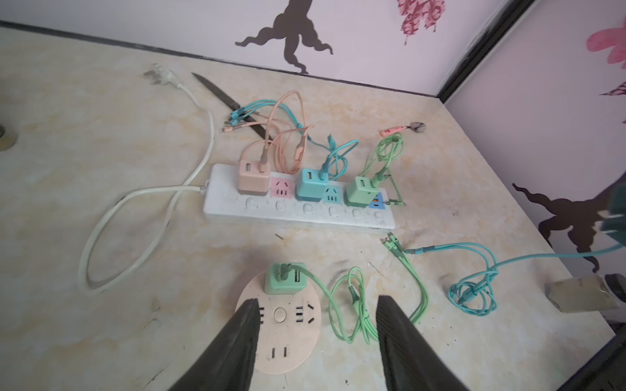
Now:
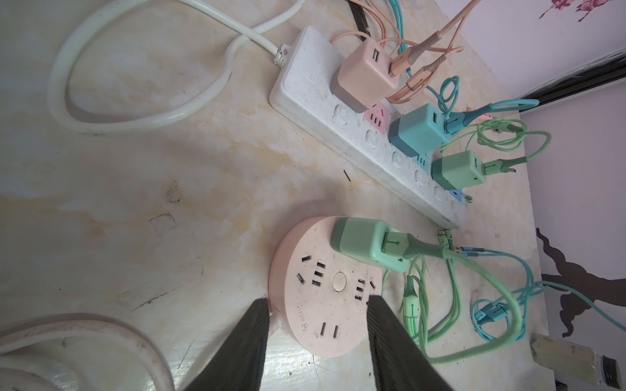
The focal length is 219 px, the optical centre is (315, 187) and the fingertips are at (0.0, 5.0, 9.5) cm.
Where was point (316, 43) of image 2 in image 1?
[221, 172]
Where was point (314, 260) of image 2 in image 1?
[255, 307]
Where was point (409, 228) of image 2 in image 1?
[349, 249]
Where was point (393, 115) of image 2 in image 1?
[295, 181]
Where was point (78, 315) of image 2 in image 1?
out of view
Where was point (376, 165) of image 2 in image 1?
[293, 220]
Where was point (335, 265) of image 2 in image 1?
[272, 304]
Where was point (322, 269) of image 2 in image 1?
[262, 311]
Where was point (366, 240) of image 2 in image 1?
[269, 279]
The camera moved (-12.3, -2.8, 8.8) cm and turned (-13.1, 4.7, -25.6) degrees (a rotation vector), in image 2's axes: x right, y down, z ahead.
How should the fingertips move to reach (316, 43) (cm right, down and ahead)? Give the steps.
Same point in image 1: (221, 172)
Lens distortion: small
Without the rotation = (221, 172) rotated by (13.1, -4.7, 25.6) degrees = (222, 71)
Shift in x = 222 − 316 = -94 px
Pixels from centre = 222 − 315 = -93 px
Depth = (focal length × move right − pixels from centre × move ahead) / shift = (219 × (-12.3) − (-93) × 8.8) / (-94) = (-2693.7 − (-818.4)) / (-94) = -1875.3 / (-94) = 19.9 cm
Right of the camera ≈ 0.0 cm
Down from the camera ≈ -12.2 cm
From the fingertips = (right, down, depth) − fingertips = (0.0, -12.2, 19.9) − (0.0, 5.0, 9.5) = (0.0, -17.2, 10.4) cm
Between the fingers? no
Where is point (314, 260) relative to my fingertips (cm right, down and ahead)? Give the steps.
Same point in image 1: (255, 307)
Lens distortion: small
Without the rotation = (255, 307) rotated by (13.1, -4.7, 25.6) degrees = (207, 214)
Shift in x = 207 − 314 = -107 px
Pixels from centre = 207 − 315 = -108 px
Depth = (focal length × move right − pixels from centre × move ahead) / shift = (219 × (-12.3) − (-108) × 8.8) / (-107) = (-2693.7 − (-950.4)) / (-107) = -1743.3 / (-107) = 16.3 cm
Right of the camera ≈ 0.0 cm
Down from the camera ≈ 5.1 cm
From the fingertips = (right, down, depth) − fingertips = (0.0, 5.1, 16.3) − (0.0, 5.0, 9.5) = (0.0, 0.1, 6.8) cm
Between the fingers? no
